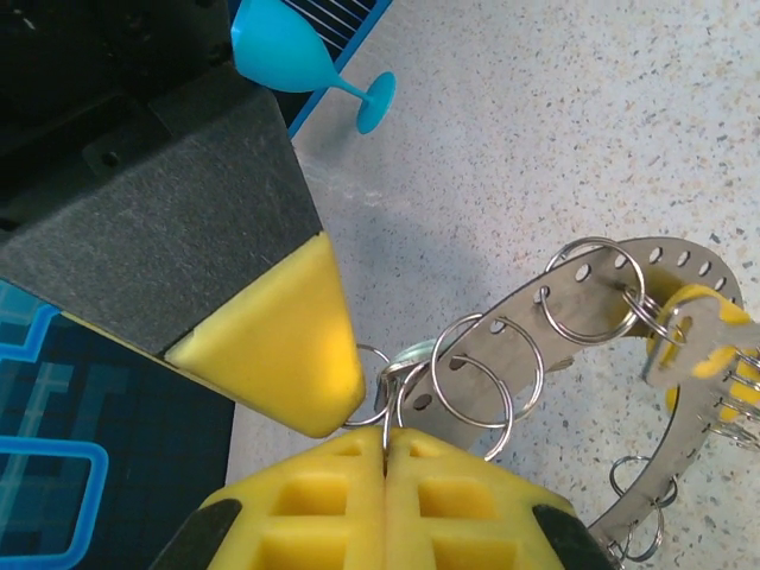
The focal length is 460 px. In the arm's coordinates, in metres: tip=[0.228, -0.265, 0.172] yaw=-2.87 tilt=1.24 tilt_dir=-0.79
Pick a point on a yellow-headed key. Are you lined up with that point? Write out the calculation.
Yellow-headed key: pixel (701, 334)
Where the gripper would land if lowered straight down: (735, 496)
Offset right in the image ≈ 0.036 m, ignoring height (the point only appears left of the landing spot because of the viewpoint)
Offset up in the image ≈ 0.032 m
Image right, in the arm's axes = (cos(yaw), sin(yaw)) = (cos(-2.87), sin(-2.87)) = (-0.963, -0.268)
Image up, in the arm's axes = (-sin(yaw), cos(yaw)) = (0.268, -0.963)
Move = offset right × image right + offset up × image up = 0.036 × (-0.963, -0.268) + 0.032 × (0.268, -0.963) = (-0.026, -0.040) m
Target = tip + move = (0.228, -0.265) + (-0.026, -0.040) = (0.202, -0.305) m
Distance to move = √((-0.026)² + (-0.040)²) = 0.048 m
Lined up (within 0.02 m)? 0.048 ≥ 0.02, so no
